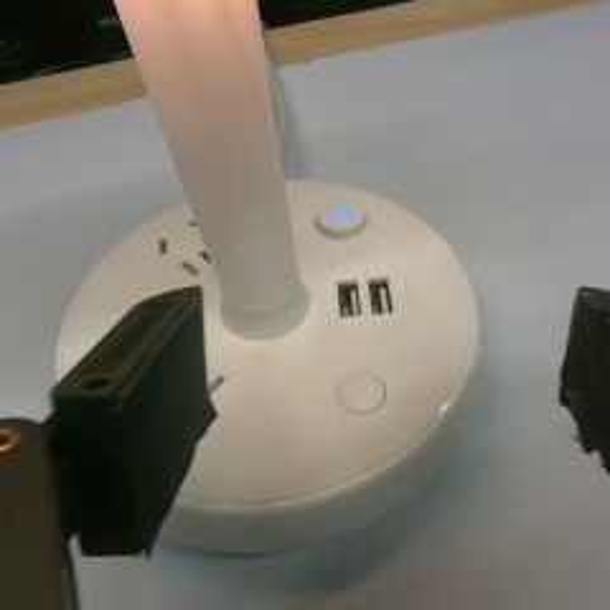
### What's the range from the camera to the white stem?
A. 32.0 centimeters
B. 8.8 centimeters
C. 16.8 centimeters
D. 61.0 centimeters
B

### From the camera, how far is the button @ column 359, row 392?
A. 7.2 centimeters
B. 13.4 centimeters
B

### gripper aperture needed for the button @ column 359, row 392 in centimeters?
1.2 centimeters.

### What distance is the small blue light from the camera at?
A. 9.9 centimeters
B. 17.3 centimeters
B

